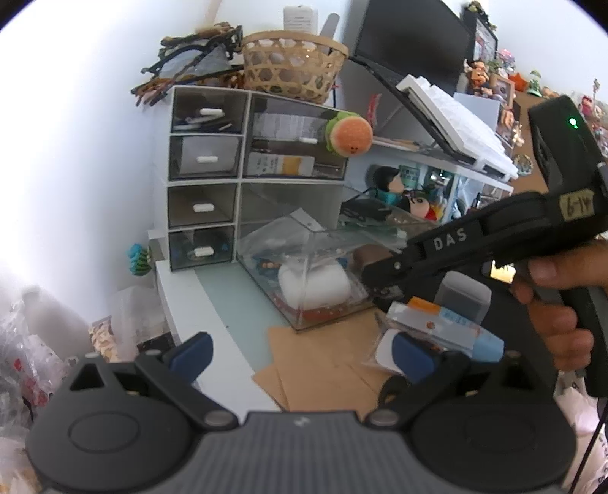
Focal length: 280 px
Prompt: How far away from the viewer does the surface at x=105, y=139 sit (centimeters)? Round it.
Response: 28 cm

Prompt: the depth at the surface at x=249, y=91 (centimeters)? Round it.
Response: 23 cm

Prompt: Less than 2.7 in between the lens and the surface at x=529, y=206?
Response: Nope

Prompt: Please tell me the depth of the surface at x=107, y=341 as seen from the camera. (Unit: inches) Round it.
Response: 14 in

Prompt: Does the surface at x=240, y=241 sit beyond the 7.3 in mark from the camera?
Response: Yep

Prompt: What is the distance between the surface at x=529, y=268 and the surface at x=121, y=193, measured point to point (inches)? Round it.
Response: 18 in

